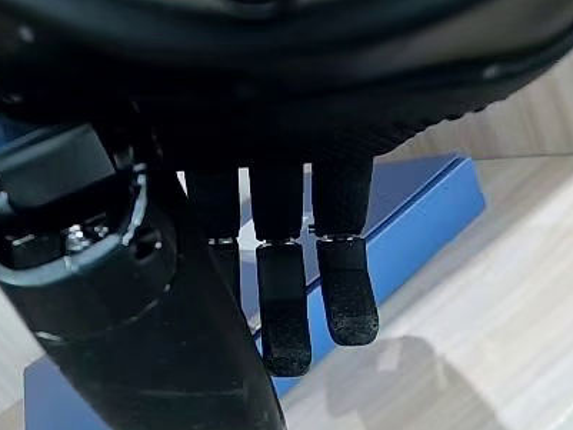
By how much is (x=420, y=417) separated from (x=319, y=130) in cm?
15.2

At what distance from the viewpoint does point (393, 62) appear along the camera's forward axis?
0.059 metres

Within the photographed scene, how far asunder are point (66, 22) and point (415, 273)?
0.797ft

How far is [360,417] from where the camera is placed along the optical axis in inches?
7.51

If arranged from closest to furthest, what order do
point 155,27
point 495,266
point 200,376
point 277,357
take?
point 155,27
point 200,376
point 277,357
point 495,266

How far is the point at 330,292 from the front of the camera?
0.142 metres

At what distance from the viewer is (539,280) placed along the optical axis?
221mm

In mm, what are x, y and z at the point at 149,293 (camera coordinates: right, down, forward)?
(-20, 12, 61)

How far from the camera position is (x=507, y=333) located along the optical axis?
0.657 feet

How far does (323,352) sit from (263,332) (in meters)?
0.111

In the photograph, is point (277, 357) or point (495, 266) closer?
point (277, 357)

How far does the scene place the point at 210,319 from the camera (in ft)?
0.235

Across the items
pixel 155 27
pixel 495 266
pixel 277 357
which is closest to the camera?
pixel 155 27

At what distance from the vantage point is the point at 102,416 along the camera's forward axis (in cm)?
7.0

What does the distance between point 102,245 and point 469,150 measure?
302 mm

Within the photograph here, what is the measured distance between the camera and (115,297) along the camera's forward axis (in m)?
0.058

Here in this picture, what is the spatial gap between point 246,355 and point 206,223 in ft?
0.215

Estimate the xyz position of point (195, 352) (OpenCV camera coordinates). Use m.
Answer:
(-0.016, 0.023, 0.070)

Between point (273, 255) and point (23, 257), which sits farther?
point (273, 255)

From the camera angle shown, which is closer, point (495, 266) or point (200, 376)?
point (200, 376)

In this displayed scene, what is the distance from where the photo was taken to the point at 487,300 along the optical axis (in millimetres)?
224

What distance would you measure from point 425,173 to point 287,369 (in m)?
0.188

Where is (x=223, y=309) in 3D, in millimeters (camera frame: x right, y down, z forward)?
(-11, 17, 74)
